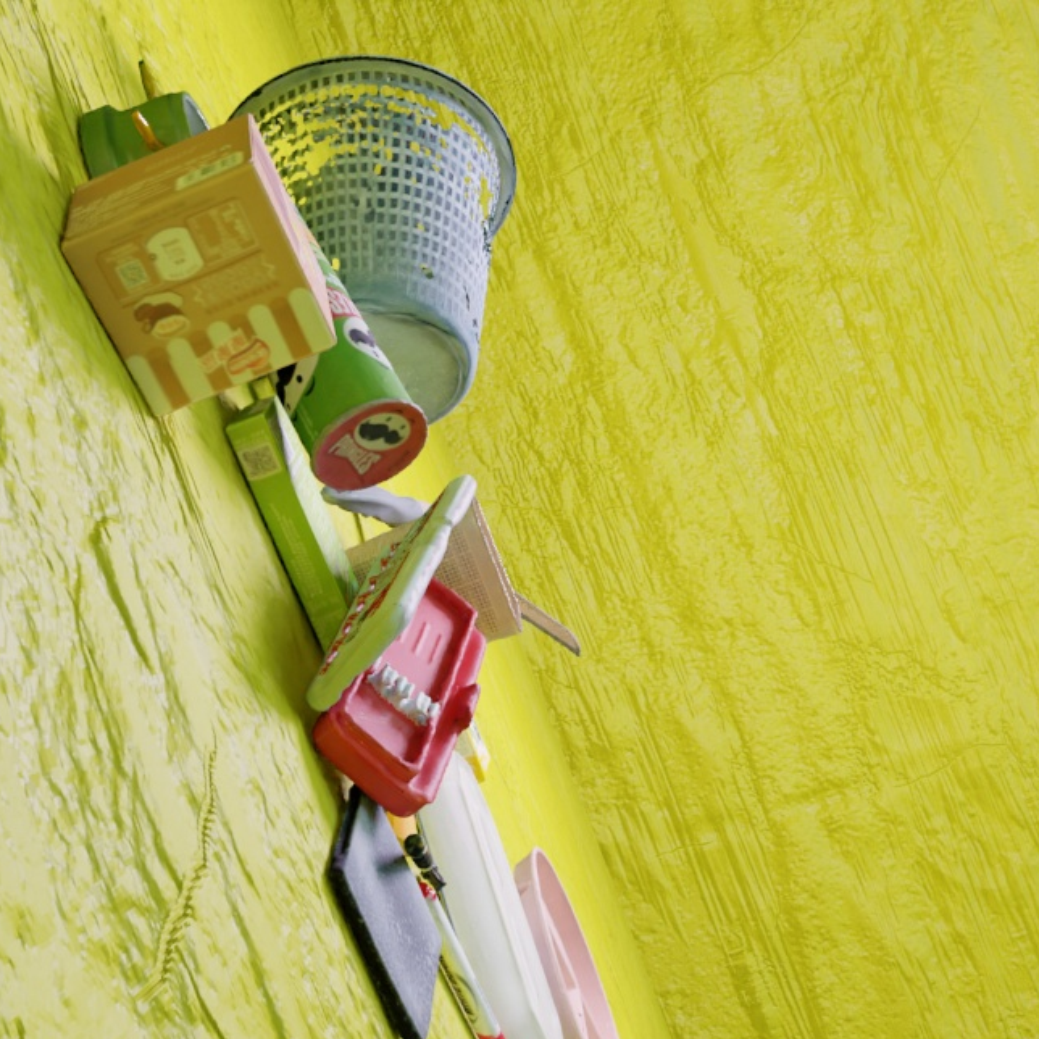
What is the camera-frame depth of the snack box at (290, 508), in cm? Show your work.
Opposite edges: (245, 407), (341, 627)
Real size across the view ≈ 14.4 cm
Apparent size = √((341 - 245)² + (627 - 407)²) = 240 px
Focal length ≈ 1480 px
Distance = focal length × real size / apparent size = 1480 × 14.4 / 240 = 88.8 cm
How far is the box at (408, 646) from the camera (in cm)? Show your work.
Opposite edges: (475, 484), (337, 770)
Real size across the view ≈ 17.6 cm
Apparent size = √((475 - 337)² + (770 - 484)²) = 318 px
Distance = focal length × real size / apparent size = 1480 × 17.6 / 318 = 81.9 cm
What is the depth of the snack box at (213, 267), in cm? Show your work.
Opposite edges: (144, 154), (246, 383)
Real size across the view ≈ 11.6 cm
Apparent size = √((246 - 144)² + (383 - 154)²) = 251 px
Distance = focal length × real size / apparent size = 1480 × 11.6 / 251 = 68.4 cm
